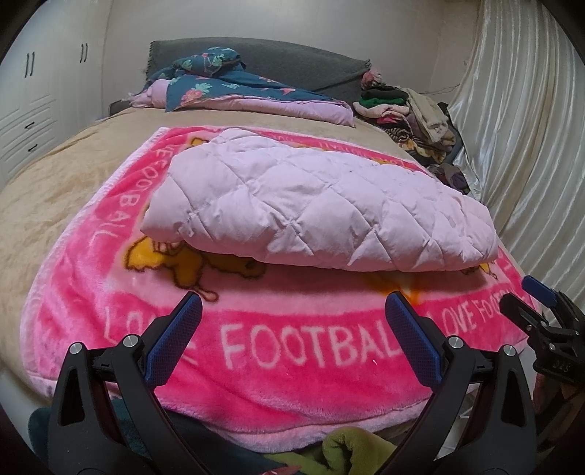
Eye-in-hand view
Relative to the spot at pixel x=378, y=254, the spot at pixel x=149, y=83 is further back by 101.8 cm.
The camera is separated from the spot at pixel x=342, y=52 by 173.9 cm.
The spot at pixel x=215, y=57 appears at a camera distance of 111.1 cm.
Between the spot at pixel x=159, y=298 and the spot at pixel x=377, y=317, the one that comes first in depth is the spot at pixel x=159, y=298.
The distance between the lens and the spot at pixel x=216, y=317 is 22.0 cm.
